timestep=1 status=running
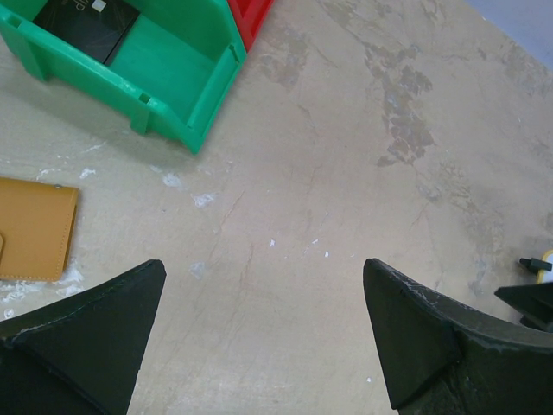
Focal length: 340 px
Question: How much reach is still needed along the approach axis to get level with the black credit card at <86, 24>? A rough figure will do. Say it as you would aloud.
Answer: Twenty-five centimetres

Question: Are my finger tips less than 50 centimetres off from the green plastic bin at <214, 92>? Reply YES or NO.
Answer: YES

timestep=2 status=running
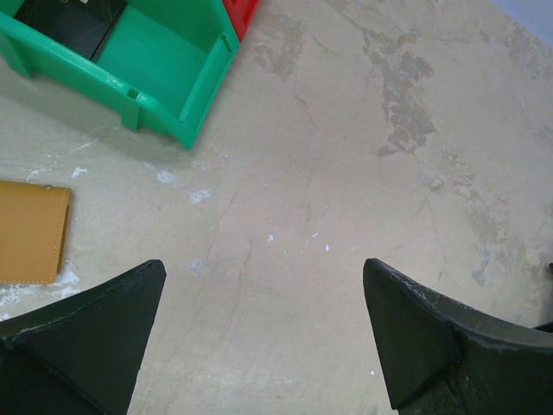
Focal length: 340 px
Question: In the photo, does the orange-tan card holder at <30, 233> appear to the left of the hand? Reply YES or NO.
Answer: YES

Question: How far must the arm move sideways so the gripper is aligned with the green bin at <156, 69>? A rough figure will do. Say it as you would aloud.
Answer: Left eleven centimetres

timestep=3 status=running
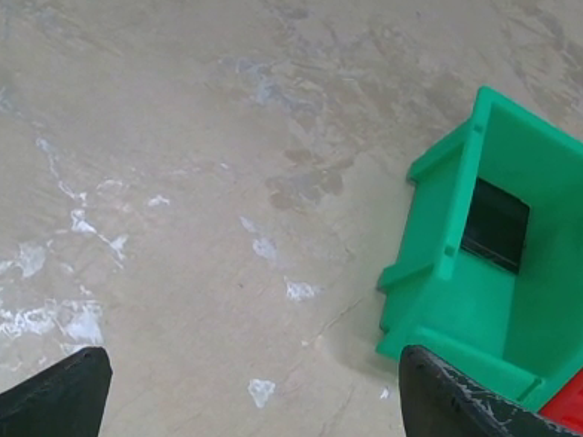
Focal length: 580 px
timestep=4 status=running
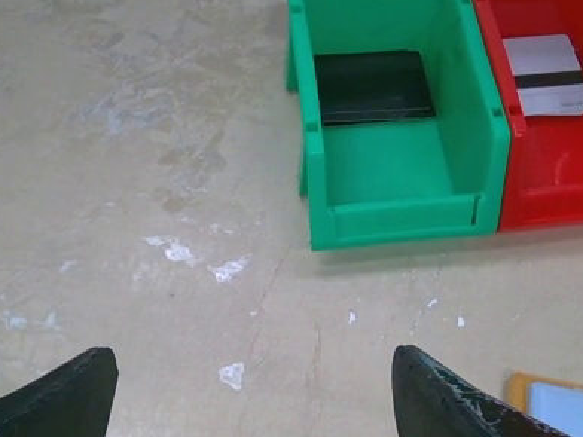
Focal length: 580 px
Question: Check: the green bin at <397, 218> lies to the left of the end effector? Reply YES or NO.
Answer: NO

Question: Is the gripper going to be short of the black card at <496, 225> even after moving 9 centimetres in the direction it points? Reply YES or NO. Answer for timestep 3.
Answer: YES

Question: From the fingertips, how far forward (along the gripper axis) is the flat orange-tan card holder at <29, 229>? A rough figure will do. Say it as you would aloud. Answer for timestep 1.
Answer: Eight centimetres

